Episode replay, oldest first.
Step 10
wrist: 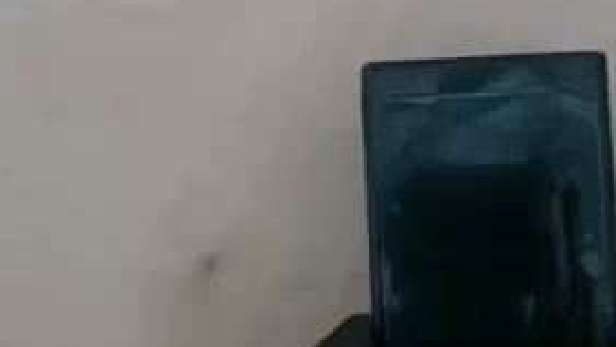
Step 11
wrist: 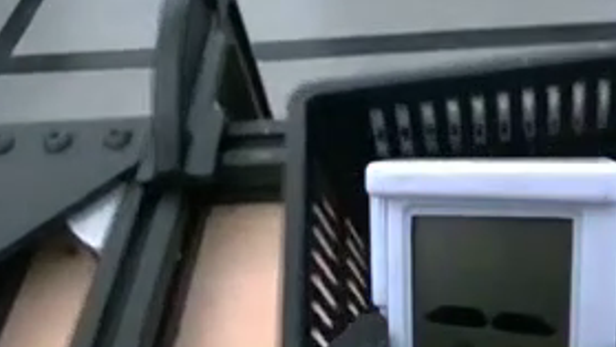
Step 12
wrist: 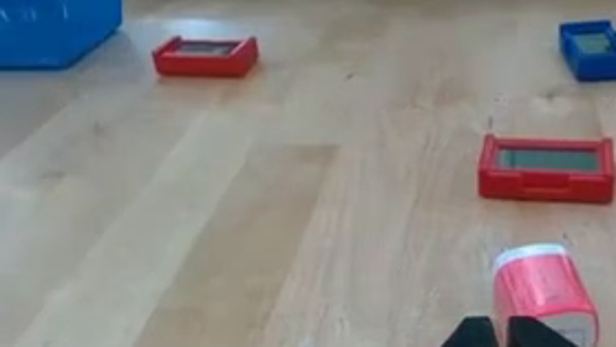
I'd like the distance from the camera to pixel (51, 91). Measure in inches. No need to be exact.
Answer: ~20 inches
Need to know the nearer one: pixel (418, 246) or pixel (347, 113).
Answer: Pixel (418, 246)
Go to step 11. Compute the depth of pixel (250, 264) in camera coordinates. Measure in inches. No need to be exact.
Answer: ~9 inches
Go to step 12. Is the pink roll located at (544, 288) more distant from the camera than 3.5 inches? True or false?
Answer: True
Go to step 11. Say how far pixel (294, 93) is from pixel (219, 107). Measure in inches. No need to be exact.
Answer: ~2 inches
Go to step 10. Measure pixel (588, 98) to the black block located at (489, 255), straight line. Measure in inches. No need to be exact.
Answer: ~1 inch
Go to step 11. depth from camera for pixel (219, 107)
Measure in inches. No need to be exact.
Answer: ~10 inches
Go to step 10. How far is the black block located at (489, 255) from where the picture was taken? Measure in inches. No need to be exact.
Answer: ~4 inches
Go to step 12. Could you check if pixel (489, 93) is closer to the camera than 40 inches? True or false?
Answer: True
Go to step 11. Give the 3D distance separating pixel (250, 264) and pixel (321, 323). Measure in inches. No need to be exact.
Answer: ~3 inches
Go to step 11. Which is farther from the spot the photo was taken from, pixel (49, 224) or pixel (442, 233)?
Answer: Pixel (49, 224)
